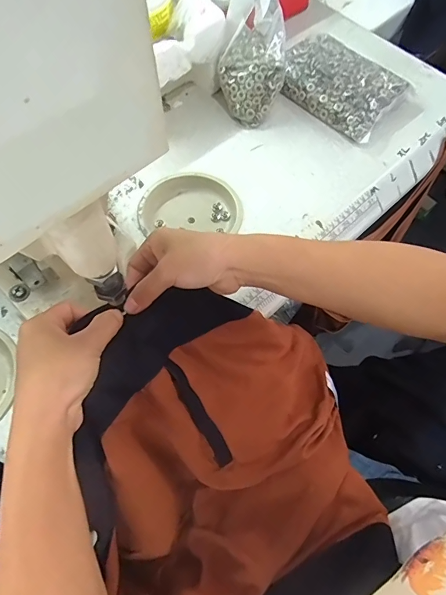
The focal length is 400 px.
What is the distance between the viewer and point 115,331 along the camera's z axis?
0.34 m

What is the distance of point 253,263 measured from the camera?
336 millimetres

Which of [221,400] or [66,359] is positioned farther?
[221,400]

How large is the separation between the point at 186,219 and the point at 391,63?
16.71 inches

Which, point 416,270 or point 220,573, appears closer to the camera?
point 416,270

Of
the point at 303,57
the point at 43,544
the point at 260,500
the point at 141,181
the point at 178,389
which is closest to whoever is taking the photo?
the point at 43,544

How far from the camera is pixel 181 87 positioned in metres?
0.58

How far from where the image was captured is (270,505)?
1.465 ft

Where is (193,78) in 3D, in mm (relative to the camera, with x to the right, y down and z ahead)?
(-42, -311, 582)

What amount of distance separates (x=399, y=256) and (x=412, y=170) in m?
0.27

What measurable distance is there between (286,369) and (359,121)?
1.100 ft

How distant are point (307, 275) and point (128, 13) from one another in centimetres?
22.0

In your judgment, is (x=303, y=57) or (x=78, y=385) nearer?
(x=78, y=385)

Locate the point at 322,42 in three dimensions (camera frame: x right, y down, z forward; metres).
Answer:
(0.141, -0.361, 0.578)

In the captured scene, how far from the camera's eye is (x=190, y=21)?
49.8cm

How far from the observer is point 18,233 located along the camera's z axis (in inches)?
7.35

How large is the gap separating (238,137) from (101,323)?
0.33 meters

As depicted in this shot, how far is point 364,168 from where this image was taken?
51.6 cm

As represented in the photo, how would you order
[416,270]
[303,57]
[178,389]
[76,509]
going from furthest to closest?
[303,57] → [178,389] → [416,270] → [76,509]

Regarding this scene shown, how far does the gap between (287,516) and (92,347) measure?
30.4cm

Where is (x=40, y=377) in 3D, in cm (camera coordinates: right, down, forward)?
(-12.7, 5.6, 27.8)

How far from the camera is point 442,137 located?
1.791ft

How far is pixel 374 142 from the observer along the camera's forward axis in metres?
0.53
